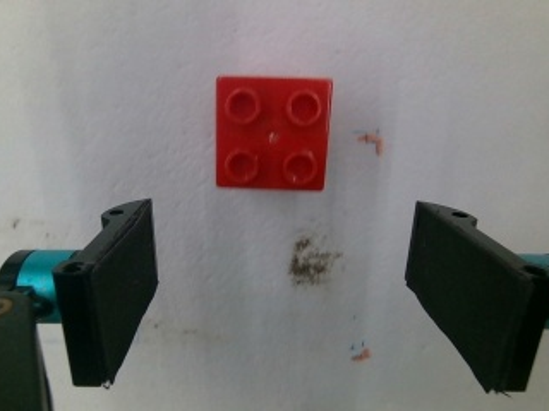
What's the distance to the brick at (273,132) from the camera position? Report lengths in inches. 3.9 in.
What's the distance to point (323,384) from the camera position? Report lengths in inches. 7.0 in.
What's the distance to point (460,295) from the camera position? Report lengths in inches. 3.4 in.
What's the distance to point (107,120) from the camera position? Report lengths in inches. 5.4 in.
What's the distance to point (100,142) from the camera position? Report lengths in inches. 5.5 in.
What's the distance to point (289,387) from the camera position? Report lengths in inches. 7.0 in.
